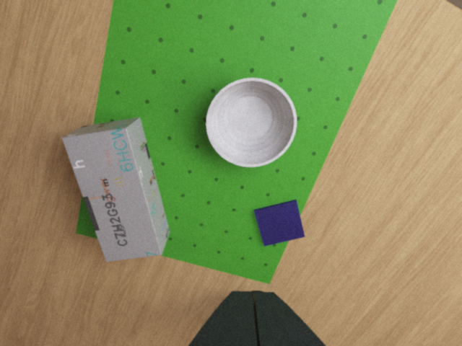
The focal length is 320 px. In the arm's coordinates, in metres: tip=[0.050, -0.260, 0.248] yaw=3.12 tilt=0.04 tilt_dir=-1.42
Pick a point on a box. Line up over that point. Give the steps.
Box: pixel (119, 188)
Spot straight below the gripper: (238, 115)
Error right in the picture: about -0.139 m
Error up in the picture: about -0.082 m
Picture right, in the arm's axes = (cos(yaw), sin(yaw)) = (cos(3.12), sin(3.12)) = (-1.000, 0.022)
Picture up, in the arm's axes = (-sin(yaw), cos(yaw)) = (-0.022, -1.000)
Move = error right * picture right + error up * picture up = -0.139 * (-1.000, 0.022) + (-0.082) * (-0.022, -1.000) = (0.141, 0.079) m
New position = tip + move = (0.050, -0.260) + (0.141, 0.079) = (0.191, -0.181) m
Distance to move = sqrt(0.141^2 + 0.079^2) = 0.162 m
Lined up already (within 0.02 m)? 0.162 >= 0.02, so no
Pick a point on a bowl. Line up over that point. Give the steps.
Bowl: pixel (251, 122)
Spot straight below the gripper: (238, 115)
Error right in the picture: about 0.016 m
Error up in the picture: about -0.009 m
Picture right, in the arm's axes = (cos(yaw), sin(yaw)) = (cos(3.12), sin(3.12)) = (-1.000, 0.022)
Picture up, in the arm's axes = (-sin(yaw), cos(yaw)) = (-0.022, -1.000)
Move = error right * picture right + error up * picture up = 0.016 * (-1.000, 0.022) + (-0.009) * (-0.022, -1.000) = (-0.016, 0.009) m
New position = tip + move = (0.050, -0.260) + (-0.016, 0.009) = (0.034, -0.251) m
Distance to move = sqrt((-0.016)^2 + 0.009^2) = 0.018 m
Lined up already (within 0.02 m)? 0.018 < 0.02, so yes
